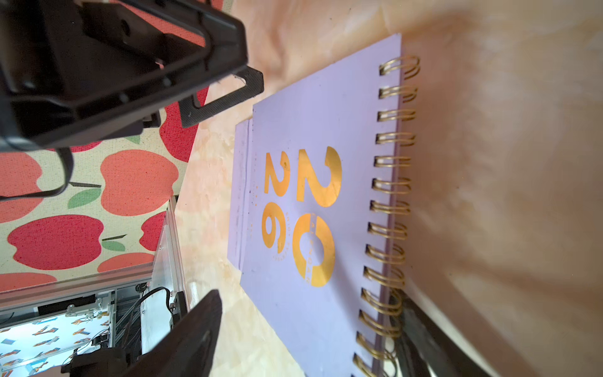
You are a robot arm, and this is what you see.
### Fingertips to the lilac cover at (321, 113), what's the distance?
8.8 cm.

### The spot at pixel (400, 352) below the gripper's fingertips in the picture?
Yes.

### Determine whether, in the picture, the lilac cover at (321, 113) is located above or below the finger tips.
Above.

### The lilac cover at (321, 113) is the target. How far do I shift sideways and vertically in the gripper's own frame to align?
Right by 0.9 cm, up by 6.9 cm.

